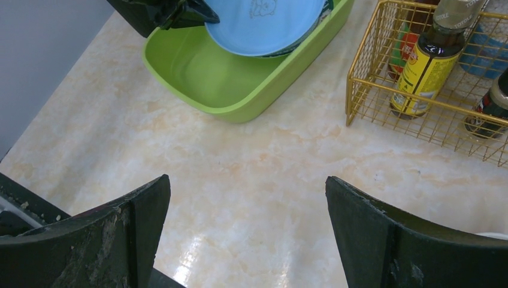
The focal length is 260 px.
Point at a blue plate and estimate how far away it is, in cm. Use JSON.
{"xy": [263, 25], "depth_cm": 42.1}
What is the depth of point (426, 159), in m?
0.329
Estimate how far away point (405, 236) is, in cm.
7.2
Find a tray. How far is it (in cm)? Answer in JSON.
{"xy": [230, 84], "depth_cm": 47.3}
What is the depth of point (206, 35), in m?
0.542
